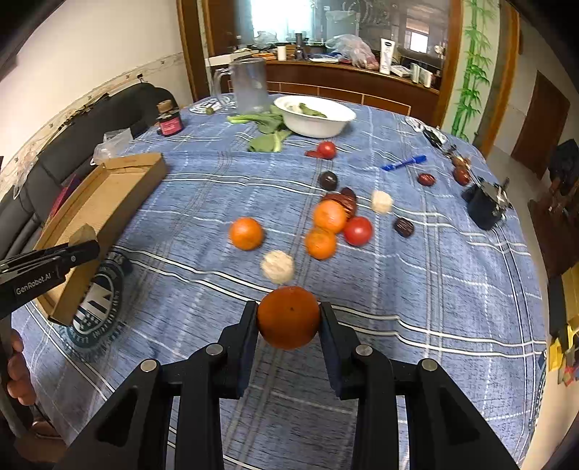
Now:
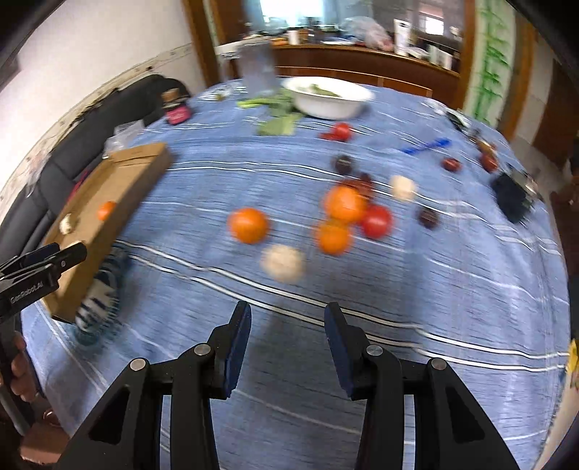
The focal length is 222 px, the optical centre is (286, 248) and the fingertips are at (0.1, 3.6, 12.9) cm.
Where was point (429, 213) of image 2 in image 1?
[404, 223]
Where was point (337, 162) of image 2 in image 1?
[322, 178]
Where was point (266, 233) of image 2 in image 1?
[261, 240]
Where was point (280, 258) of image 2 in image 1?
[275, 262]
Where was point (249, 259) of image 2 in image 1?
[247, 264]
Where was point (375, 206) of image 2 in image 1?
[356, 218]
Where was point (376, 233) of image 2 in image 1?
[358, 240]
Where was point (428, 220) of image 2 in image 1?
[403, 229]
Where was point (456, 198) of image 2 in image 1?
[429, 209]
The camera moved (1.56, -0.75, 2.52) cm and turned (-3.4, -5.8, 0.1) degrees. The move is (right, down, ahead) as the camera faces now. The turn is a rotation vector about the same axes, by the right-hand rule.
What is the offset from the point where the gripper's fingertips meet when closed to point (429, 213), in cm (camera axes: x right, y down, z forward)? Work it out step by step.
Same point in image 1: (404, 223)
Lens distortion: too large to triangulate
Estimated depth ≈ 18.5 cm
Right of the camera ≈ 14.1 cm
Down from the camera ≈ -3.6 cm
From the fingertips = (right, down, depth) − fingertips = (14.1, -3.6, 18.5) − (0.1, 3.6, 12.9) = (14.0, -7.2, 5.6) cm
Between the fingers? no
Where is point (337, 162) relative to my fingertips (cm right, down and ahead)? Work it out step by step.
Same point in image 1: (322, 178)
Lens distortion: too large to triangulate
Estimated depth ≈ 23.6 cm
Right of the camera ≈ 5.9 cm
Down from the camera ≈ -9.9 cm
From the fingertips = (right, down, depth) − fingertips = (5.9, -9.9, 23.6) − (0.1, 3.6, 12.9) = (5.8, -13.5, 10.7) cm
Between the fingers? no
